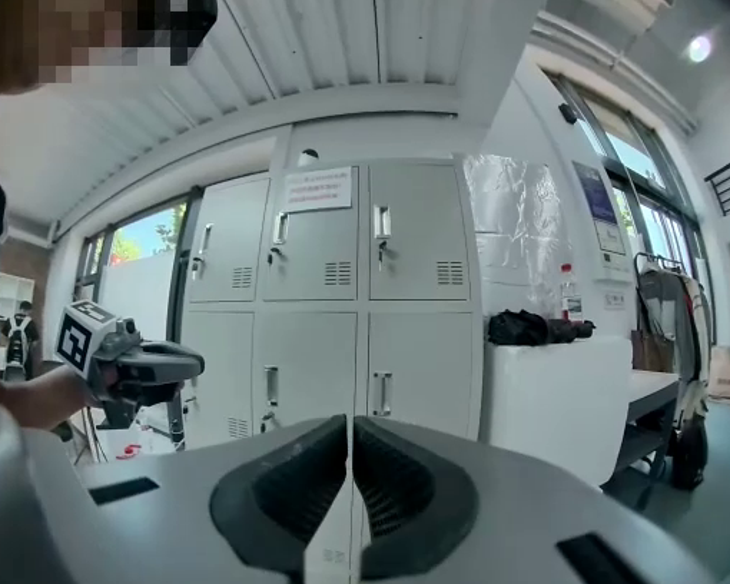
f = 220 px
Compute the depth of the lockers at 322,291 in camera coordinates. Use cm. roughly 57.6 centimeters
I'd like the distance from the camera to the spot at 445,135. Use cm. roughly 127.7 centimeters
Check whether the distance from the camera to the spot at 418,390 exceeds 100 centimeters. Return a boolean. false
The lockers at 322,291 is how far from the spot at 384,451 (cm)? roughly 52.4 centimeters
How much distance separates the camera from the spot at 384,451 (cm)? roughly 7.1 centimeters
